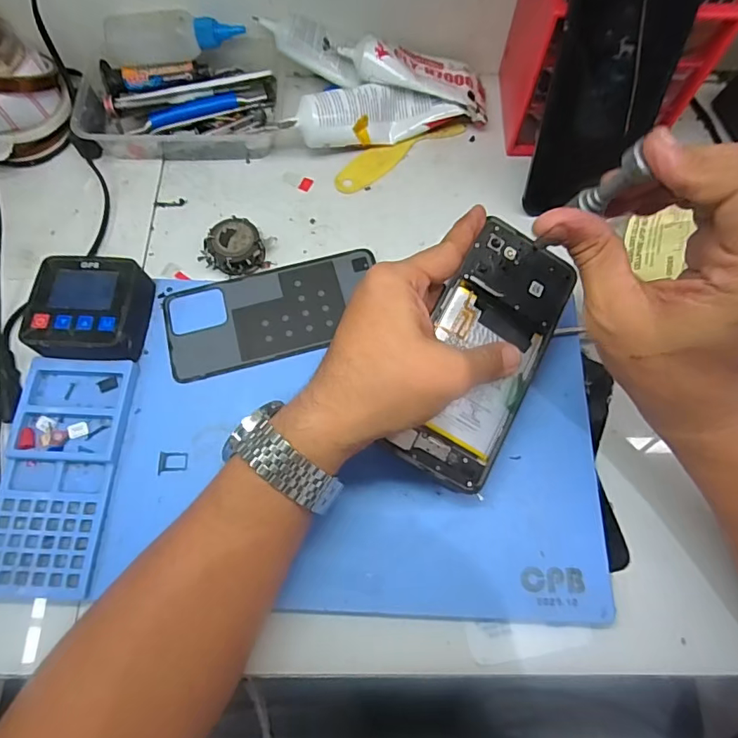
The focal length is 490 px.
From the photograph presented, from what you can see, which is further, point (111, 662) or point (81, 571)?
point (81, 571)

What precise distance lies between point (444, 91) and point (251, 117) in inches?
6.65

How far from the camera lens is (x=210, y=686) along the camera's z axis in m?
0.242

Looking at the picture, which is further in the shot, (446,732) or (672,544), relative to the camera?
(446,732)

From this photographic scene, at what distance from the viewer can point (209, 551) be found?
23.6 cm

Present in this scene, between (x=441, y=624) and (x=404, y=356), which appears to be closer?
(x=404, y=356)

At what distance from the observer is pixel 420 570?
29.7 centimetres

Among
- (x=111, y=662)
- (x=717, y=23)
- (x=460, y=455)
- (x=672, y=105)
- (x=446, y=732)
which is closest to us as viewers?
(x=111, y=662)

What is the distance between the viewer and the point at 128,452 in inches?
12.64

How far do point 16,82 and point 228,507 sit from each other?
40.1 centimetres

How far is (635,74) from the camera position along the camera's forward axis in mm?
327

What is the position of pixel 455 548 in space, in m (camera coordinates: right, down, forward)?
(0.053, 0.110, 0.300)

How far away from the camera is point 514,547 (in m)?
0.300

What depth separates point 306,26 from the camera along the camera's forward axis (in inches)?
15.96

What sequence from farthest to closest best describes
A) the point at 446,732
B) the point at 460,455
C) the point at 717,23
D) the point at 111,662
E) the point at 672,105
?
the point at 446,732, the point at 672,105, the point at 717,23, the point at 460,455, the point at 111,662

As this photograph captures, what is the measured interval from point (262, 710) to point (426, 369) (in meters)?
0.355

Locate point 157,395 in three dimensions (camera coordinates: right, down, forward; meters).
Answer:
(-0.146, 0.018, 0.337)

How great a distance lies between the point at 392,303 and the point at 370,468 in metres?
0.116

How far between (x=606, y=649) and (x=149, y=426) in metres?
0.315

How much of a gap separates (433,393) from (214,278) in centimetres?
21.7

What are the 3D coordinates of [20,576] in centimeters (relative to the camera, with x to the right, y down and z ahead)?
(-20.7, 12.3, 29.1)

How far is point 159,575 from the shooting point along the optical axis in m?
0.233

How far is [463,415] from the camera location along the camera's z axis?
29.5cm
